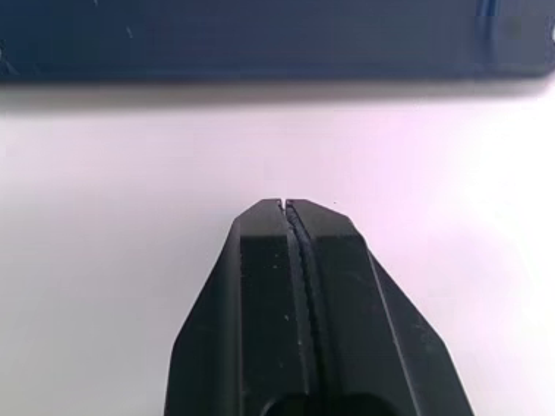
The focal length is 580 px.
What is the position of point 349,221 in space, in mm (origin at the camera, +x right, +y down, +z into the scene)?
(10, 2, 81)

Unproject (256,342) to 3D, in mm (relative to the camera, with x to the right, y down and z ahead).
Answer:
(-2, 14, 62)

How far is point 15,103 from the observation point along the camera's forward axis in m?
0.093

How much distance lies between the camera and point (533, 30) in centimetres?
14.9

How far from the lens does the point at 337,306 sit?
2.60 inches

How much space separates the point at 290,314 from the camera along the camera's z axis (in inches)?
2.57

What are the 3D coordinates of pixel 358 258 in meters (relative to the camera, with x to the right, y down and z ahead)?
(0.010, 0.006, 0.073)

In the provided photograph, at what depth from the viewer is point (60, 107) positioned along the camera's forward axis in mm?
97

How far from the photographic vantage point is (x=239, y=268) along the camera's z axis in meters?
0.070

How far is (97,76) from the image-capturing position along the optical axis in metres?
0.097

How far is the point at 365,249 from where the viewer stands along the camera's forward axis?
0.244 ft

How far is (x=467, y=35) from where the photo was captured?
0.457ft
